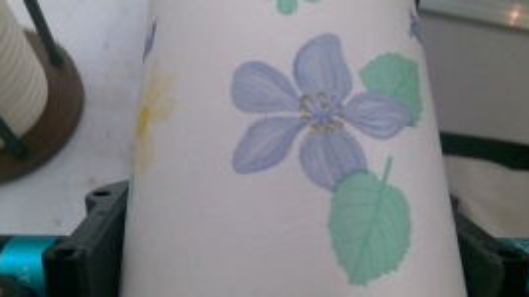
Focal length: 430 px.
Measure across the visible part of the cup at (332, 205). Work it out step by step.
Actual size ≈ 5.5 cm
Edges: (129, 205), (448, 205)
Size in pixels = 448 − 129 = 319 px
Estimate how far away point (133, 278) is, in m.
0.074
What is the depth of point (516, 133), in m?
0.924
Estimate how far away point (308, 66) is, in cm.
7.0
